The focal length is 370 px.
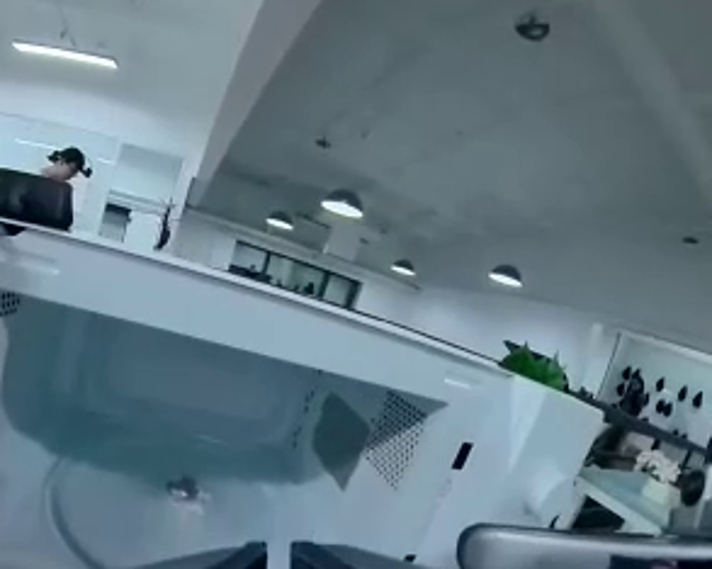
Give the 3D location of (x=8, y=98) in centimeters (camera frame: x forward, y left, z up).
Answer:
(291.6, 370.9, 238.6)

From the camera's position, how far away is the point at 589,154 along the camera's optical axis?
109.01 inches

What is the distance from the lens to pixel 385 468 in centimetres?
26.6

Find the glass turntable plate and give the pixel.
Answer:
[130, 511]

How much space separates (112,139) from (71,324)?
181.64 inches

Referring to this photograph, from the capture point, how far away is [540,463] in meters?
0.24

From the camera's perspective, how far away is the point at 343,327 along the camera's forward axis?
0.647ft

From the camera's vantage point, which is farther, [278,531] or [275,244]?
[275,244]

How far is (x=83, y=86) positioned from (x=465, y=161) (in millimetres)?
4159

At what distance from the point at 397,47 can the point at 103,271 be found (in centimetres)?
271.6

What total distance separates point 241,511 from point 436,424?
198mm

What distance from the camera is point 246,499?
0.30 metres

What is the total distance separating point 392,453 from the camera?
0.875ft

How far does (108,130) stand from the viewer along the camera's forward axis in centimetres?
361.2

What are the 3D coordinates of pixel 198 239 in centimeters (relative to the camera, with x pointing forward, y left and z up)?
(515.4, 230.2, 73.3)

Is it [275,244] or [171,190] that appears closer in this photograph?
[171,190]

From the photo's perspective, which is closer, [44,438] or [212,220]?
[44,438]

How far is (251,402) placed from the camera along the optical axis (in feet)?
1.40
